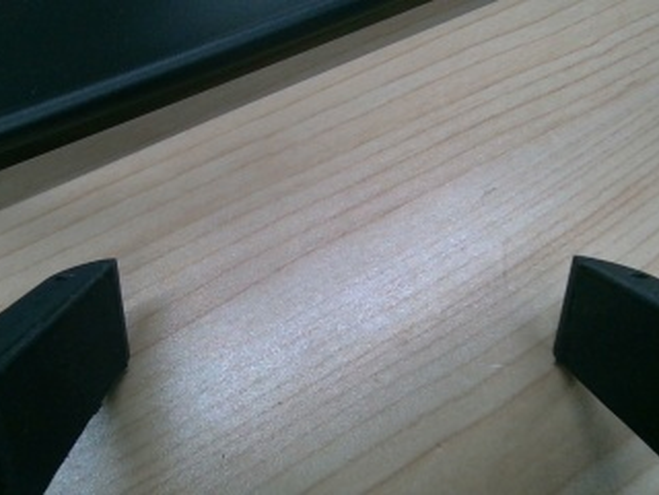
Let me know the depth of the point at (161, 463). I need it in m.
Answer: Approx. 0.105 metres.
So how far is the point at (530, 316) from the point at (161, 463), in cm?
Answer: Approx. 10.4 centimetres.
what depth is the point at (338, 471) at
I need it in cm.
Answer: Approx. 10.9 centimetres.
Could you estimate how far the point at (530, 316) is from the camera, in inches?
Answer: Approx. 5.0 inches.
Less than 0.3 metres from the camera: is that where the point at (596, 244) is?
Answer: Yes.
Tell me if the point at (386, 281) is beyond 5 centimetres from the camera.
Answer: Yes.
